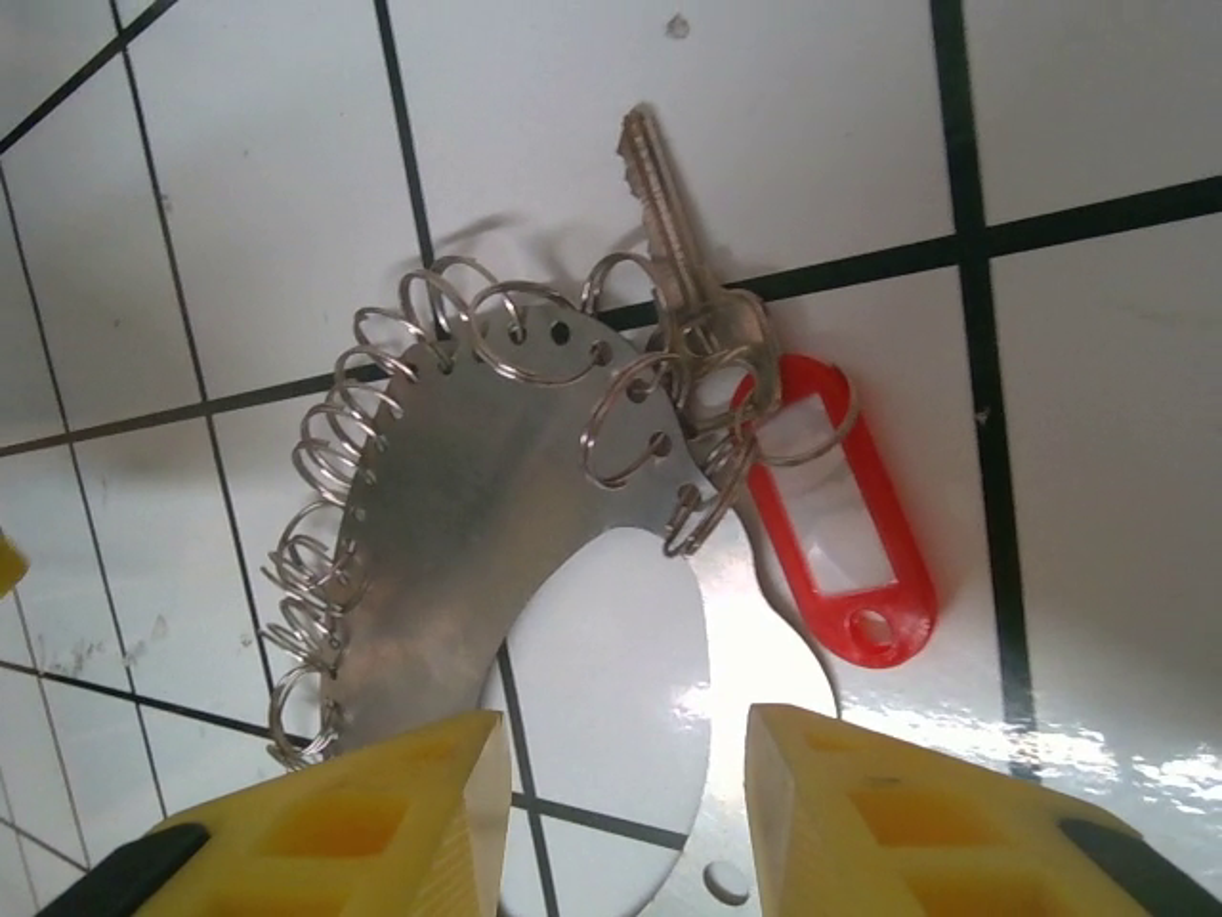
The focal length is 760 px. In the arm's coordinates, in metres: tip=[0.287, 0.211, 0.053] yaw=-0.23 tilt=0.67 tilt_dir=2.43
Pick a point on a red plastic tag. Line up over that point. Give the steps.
Red plastic tag: at (841, 509)
Where the gripper would land: (765, 634)
Gap right in the picture ≈ 0.012 m
Gap up in the picture ≈ 0.023 m
Picture right, in the arm's axes = (cos(yaw), sin(yaw)) = (cos(-0.23), sin(-0.23)) = (0.974, -0.228)
Picture up, in the arm's axes = (-sin(yaw), cos(yaw)) = (0.228, 0.974)
Move = gap right × picture right + gap up × picture up = 0.012 × (0.974, -0.228) + 0.023 × (0.228, 0.974) = (0.017, 0.020) m
New position = tip + move = (0.287, 0.211) + (0.017, 0.020) = (0.304, 0.231) m
Distance to move = √(0.017² + 0.020²) = 0.026 m
Lined up before moving (within 0.02 m)? 0.026 ≥ 0.02, so no
